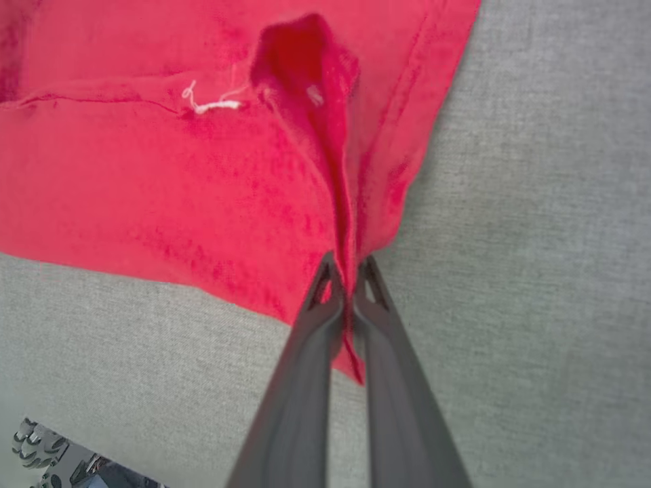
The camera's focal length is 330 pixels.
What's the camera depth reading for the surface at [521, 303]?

12.1 cm.

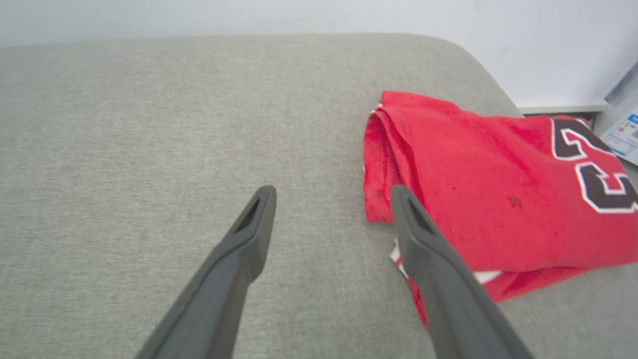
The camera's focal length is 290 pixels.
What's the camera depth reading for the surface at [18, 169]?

21.8 cm.

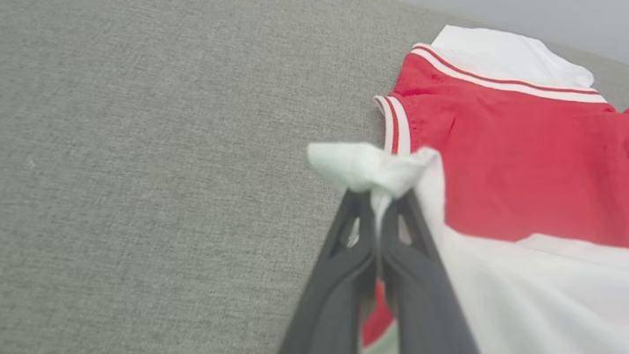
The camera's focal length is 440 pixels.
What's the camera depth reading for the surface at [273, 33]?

33.4 cm.

